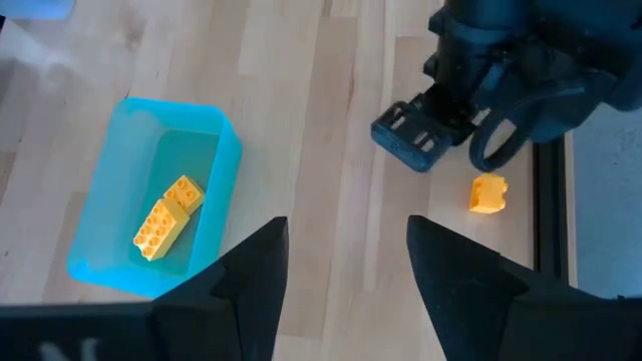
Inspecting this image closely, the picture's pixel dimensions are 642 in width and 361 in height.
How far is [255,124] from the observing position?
383mm

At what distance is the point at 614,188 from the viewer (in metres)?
1.033

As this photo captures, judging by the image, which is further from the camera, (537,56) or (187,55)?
(187,55)

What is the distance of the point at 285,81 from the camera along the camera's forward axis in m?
0.389

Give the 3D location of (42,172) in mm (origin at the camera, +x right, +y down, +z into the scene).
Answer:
(-353, -8, 415)

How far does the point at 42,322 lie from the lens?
0.035 meters

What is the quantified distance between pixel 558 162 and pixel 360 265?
21.6 centimetres

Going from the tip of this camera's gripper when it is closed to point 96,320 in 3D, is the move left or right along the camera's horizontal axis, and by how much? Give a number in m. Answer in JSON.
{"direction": "left", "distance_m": 0.034}

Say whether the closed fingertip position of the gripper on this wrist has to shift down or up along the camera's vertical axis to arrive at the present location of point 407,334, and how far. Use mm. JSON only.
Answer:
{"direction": "down", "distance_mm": 131}

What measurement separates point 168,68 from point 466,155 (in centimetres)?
37.7

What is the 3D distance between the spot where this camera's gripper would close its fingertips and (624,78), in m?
0.153

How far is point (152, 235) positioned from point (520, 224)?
37.4 centimetres

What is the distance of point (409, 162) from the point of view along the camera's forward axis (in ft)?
0.820

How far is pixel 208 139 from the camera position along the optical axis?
38.7cm

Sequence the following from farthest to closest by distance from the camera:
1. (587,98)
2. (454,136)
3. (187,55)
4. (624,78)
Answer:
1. (187,55)
2. (454,136)
3. (587,98)
4. (624,78)

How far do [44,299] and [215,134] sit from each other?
0.908 ft

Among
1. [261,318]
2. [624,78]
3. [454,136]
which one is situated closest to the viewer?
[261,318]

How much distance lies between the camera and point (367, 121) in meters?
0.363

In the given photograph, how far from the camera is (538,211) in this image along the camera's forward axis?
0.314 meters

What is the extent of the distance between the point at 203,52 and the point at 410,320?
1.295ft

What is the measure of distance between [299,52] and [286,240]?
34.4 centimetres

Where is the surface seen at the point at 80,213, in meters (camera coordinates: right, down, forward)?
(-0.289, 0.041, 0.394)

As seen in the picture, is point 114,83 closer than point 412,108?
No

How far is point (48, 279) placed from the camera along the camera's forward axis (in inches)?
15.05

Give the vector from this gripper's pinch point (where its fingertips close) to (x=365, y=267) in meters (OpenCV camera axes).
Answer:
(0.038, 0.070, 0.222)

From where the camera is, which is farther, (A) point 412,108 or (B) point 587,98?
(A) point 412,108

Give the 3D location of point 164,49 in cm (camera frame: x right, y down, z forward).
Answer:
(-20.2, -17.1, 42.7)
